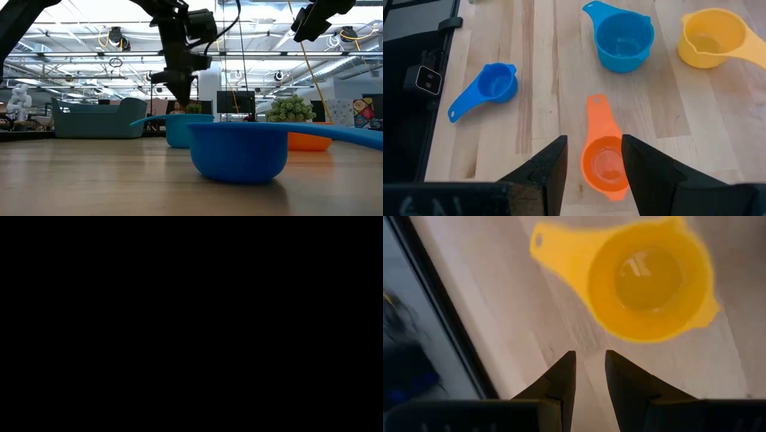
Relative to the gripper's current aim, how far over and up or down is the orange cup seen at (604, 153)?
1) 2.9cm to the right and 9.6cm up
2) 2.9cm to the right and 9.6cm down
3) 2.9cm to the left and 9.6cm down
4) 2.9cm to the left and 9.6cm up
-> 2
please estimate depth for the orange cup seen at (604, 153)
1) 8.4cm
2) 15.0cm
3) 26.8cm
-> 3
